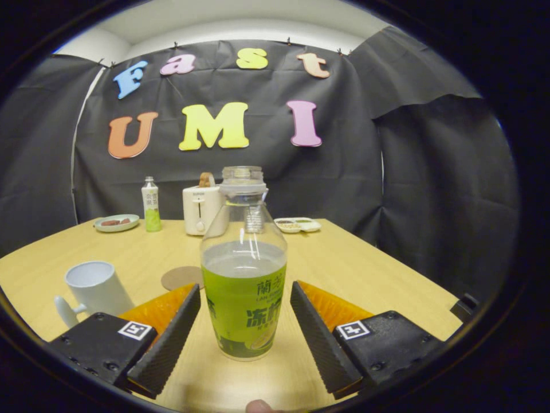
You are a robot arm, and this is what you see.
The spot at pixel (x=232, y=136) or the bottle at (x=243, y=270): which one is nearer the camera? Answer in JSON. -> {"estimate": "bottle at (x=243, y=270)"}
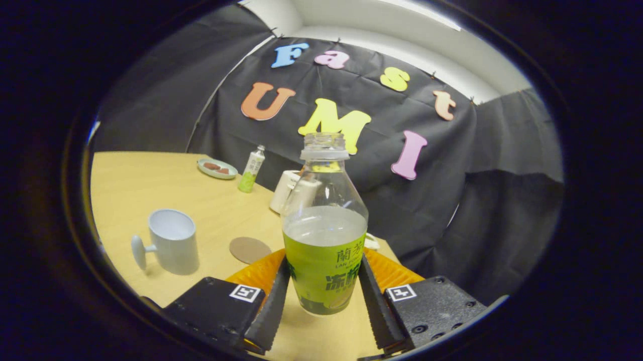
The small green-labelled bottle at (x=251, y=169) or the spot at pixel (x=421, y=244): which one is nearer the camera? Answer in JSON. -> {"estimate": "small green-labelled bottle at (x=251, y=169)"}
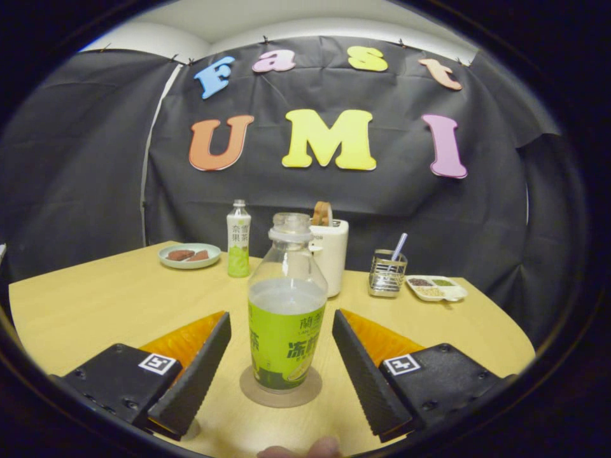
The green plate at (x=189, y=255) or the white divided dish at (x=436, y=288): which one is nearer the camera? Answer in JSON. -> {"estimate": "white divided dish"}
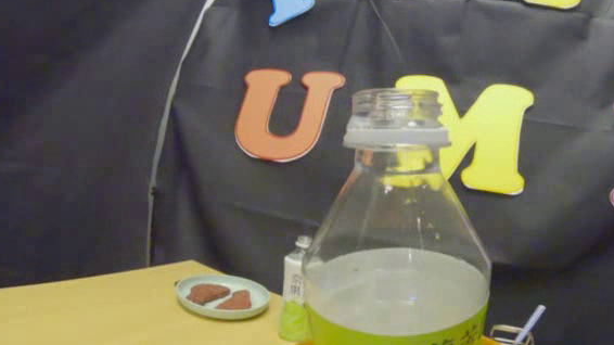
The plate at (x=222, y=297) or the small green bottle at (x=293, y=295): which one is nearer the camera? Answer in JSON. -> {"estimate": "small green bottle"}
